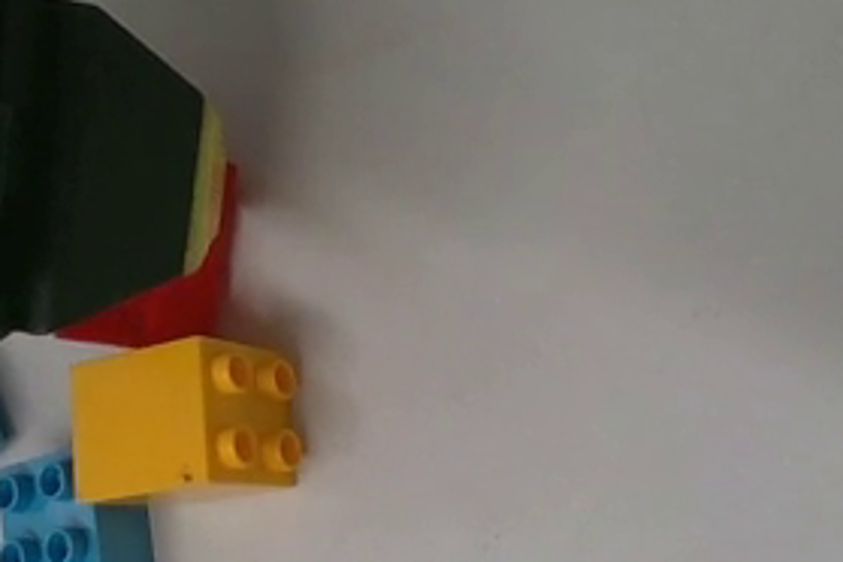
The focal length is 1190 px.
**Which side of the image centre has room free of the yellow-orange brick at 179,415, left or right?**
right

**In standard image coordinates, where y grows downward, which of the yellow-orange brick at 179,415 or the small blue brick at 80,560 has the smaller y value?**
the yellow-orange brick

